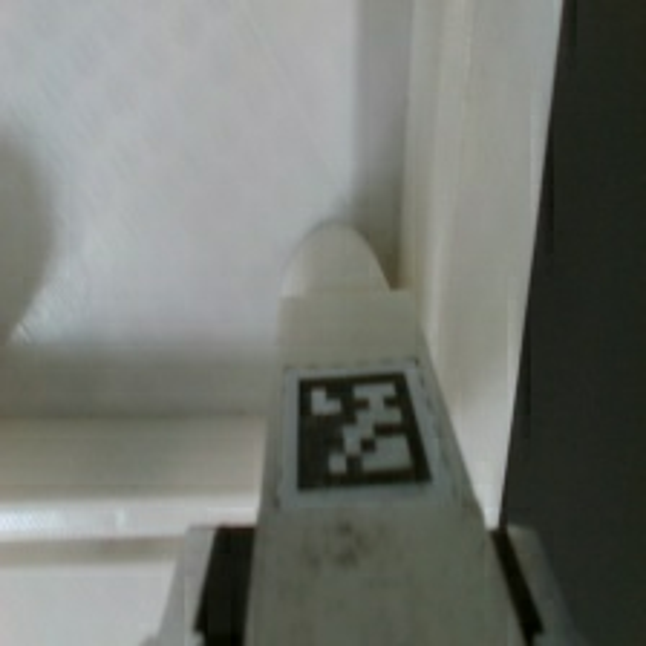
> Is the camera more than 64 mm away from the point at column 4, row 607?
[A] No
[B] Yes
B
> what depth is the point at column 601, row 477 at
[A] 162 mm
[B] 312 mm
A
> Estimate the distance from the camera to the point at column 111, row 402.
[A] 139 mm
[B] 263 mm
A
